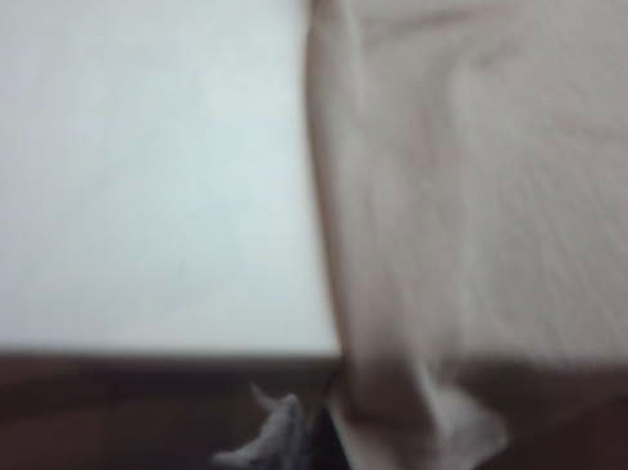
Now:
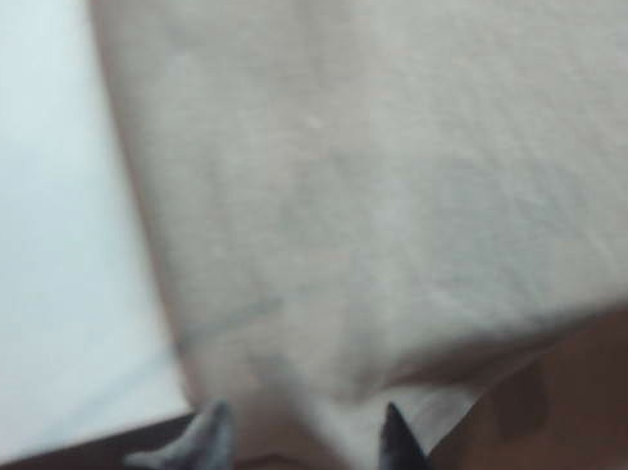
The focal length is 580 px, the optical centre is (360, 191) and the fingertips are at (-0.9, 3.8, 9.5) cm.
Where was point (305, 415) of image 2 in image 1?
[411, 374]
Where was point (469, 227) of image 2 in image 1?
[518, 281]
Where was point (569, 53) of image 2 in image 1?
[589, 182]
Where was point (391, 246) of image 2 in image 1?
[469, 277]
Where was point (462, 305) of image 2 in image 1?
[512, 333]
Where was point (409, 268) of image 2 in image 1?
[479, 297]
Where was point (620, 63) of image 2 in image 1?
[626, 196]
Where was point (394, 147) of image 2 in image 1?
[473, 213]
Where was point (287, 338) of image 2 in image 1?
[404, 316]
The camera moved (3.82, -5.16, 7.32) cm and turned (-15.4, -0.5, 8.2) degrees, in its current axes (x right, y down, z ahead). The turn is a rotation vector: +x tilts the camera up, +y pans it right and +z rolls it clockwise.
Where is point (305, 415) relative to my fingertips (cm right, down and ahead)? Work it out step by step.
Match in image 1: (411, 374)
Lens distortion: small
Corrected for the turn = (411, 374) rotated by (15.4, 0.5, -8.2) degrees = (427, 204)
Shift in y = 204 − 415 = -211 px
Pixels from centre = 204 − 191 = 13 px
Depth = (focal length × move down − pixels from centre × move ahead) / shift = (580 × (-5.16) − 13 × 7.32) / (-211) = (-2992.8 − 95.16) / (-211) = -3087.96 / (-211) = 14.6 cm
Right of the camera = (x − centre x) × depth / focal length = (305 − 360) × 14.6 / 580 = -1.4 cm
Down from the camera = (y − centre y) × depth / focal length = (415 − 191) × 14.6 / 580 = 5.6 cm
Offset = (right, down, depth) − fingertips = (-1.4, 5.6, 14.6) − (-0.9, 3.8, 9.5) = (-0.5, 1.8, 5.1) cm
Between the fingers? no
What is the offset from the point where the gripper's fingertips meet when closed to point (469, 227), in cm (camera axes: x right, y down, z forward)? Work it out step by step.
Match in image 1: (518, 281)
Lens distortion: small
Corrected for the turn = (518, 281) rotated by (15.4, 0.5, -8.2) degrees = (523, 101)
Shift in y = 101 − 227 = -126 px
Pixels from centre = 101 − 191 = -90 px
Depth = (focal length × move down − pixels from centre × move ahead) / shift = (580 × (-5.16) − (-90) × 7.32) / (-126) = (-2992.8 − (-658.8)) / (-126) = -2334 / (-126) = 18.5 cm
Right of the camera = (x − centre x) × depth / focal length = (469 − 360) × 18.5 / 580 = 3.5 cm
Down from the camera = (y − centre y) × depth / focal length = (227 − 191) × 18.5 / 580 = 1.1 cm
Offset = (right, down, depth) − fingertips = (3.5, 1.1, 18.5) − (-0.9, 3.8, 9.5) = (4.4, -2.7, 9.0) cm
Between the fingers? no
